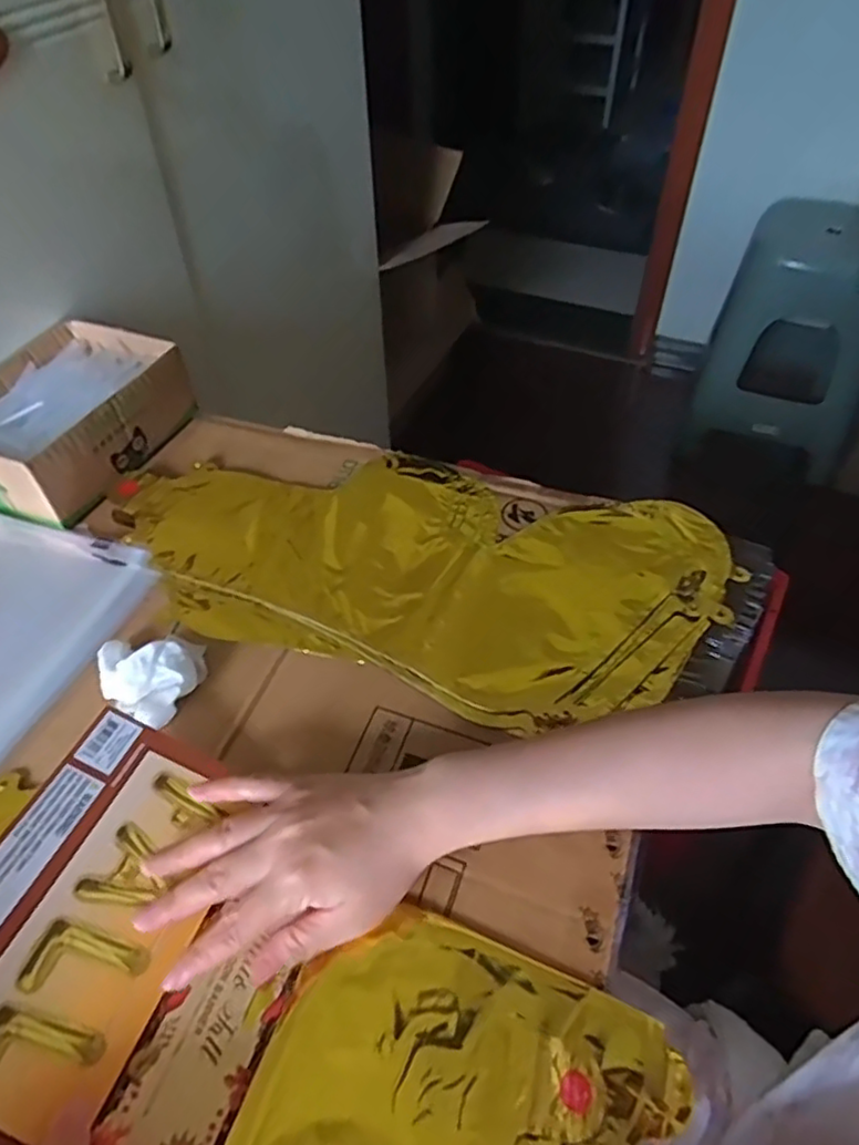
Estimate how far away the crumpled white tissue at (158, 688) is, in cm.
45.3
